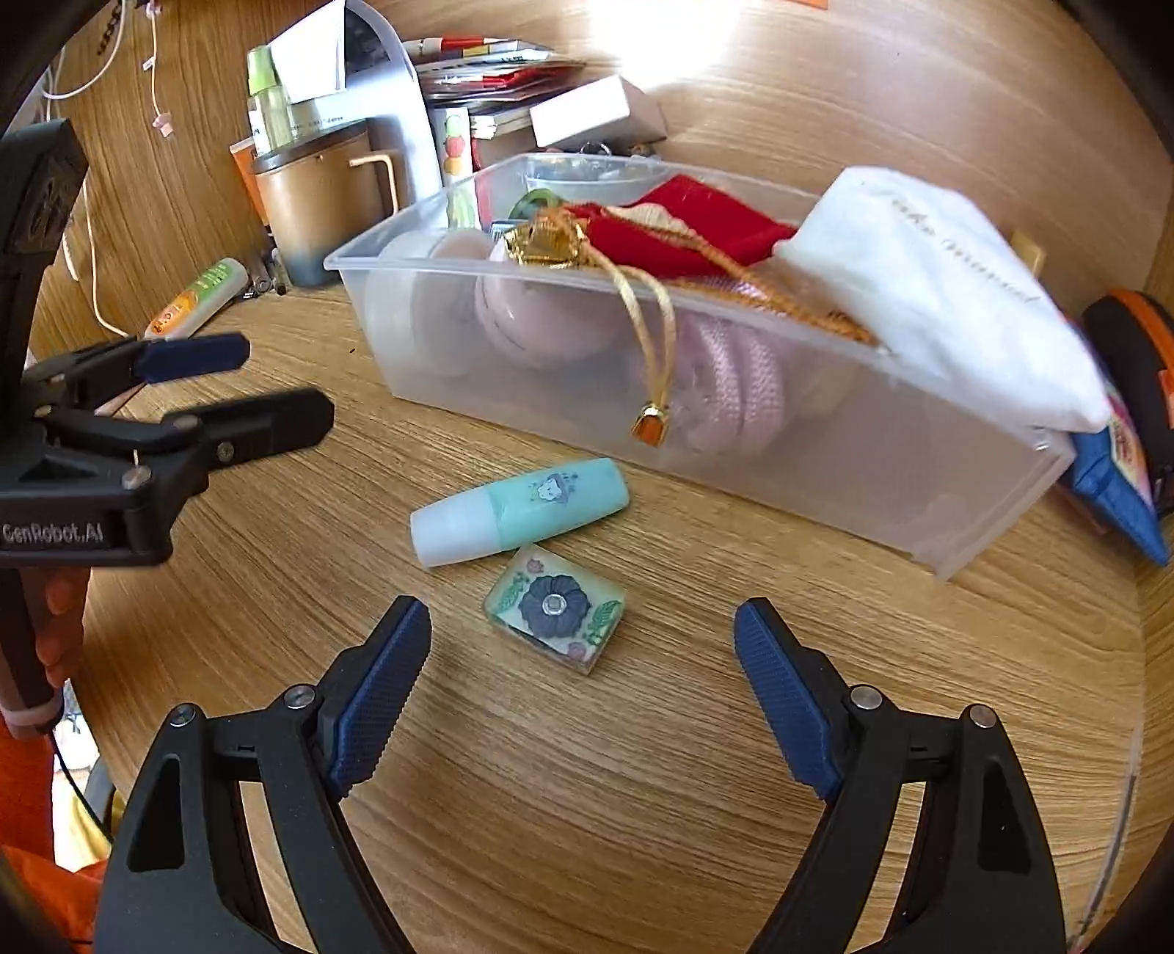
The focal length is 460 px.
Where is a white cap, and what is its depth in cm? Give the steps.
Location: (454, 528)
Edges: (446, 498), (462, 561)
Span in pixels = √((462 − 446)² + (561 − 498)²) = 65 px
Real span ≈ 2.1 cm
Distance from the camera = focal length × real span ÷ span in pixels = 460 × 2.1 ÷ 65 = 14.9 cm
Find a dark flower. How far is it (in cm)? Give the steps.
Location: (552, 607)
Edges: (528, 625), (580, 588)
Span in pixels = √((580 − 528)² + (625 − 588)²) = 64 px
Real span ≈ 1.8 cm
Distance from the camera = focal length × real span ÷ span in pixels = 460 × 1.8 ÷ 64 = 12.9 cm
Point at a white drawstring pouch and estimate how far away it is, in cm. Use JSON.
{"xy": [902, 253], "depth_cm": 8.4}
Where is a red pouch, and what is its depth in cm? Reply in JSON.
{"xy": [731, 227], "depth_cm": 12.2}
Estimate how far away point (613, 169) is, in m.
0.208
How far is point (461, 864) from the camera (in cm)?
8.6
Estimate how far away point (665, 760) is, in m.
0.106
